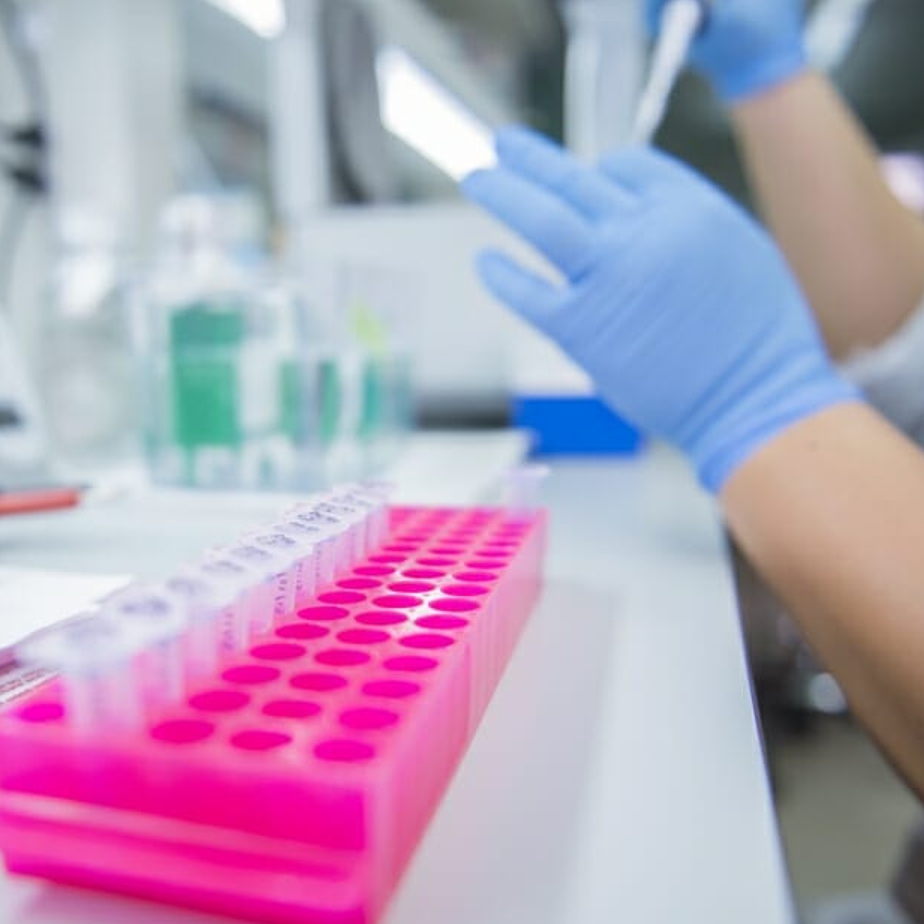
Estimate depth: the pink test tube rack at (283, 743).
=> Estimated at 21 cm.
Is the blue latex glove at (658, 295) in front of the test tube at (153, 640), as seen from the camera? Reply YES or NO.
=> NO
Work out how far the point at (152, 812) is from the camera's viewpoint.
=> 21 cm.
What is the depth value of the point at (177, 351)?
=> 52 cm, roughly.
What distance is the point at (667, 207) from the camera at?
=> Roughly 42 cm.
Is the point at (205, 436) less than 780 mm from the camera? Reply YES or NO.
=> YES
